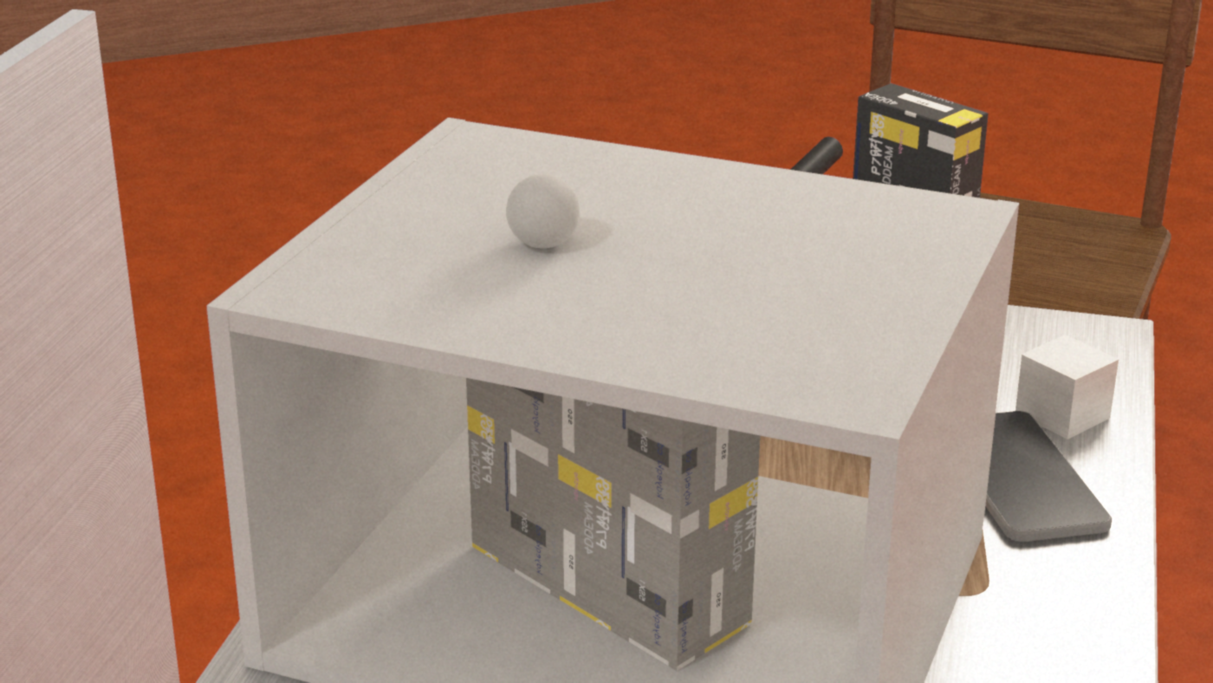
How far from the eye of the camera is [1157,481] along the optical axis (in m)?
2.850

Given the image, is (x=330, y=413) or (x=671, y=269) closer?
(x=671, y=269)

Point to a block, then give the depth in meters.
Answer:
[1067,386], 1.296 meters

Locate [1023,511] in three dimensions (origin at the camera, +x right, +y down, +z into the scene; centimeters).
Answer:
(26.3, 10.7, 121.3)

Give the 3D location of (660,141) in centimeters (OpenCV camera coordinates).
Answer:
(11.3, -41.8, 403.1)

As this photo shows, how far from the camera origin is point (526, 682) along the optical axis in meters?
1.054

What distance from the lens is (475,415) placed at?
112.1cm

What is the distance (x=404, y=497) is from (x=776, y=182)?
1.025ft

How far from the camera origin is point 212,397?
3.068 metres

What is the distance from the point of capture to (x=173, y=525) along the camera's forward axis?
2740 millimetres

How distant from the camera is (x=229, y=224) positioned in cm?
365.5

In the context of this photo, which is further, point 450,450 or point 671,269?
point 450,450

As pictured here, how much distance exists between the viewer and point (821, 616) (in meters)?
1.108

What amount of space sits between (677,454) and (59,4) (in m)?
3.682

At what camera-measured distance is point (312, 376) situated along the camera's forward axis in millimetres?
1075

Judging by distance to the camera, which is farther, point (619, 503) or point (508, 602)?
point (508, 602)

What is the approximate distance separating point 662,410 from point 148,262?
2748 mm

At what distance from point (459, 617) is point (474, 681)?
0.198 ft
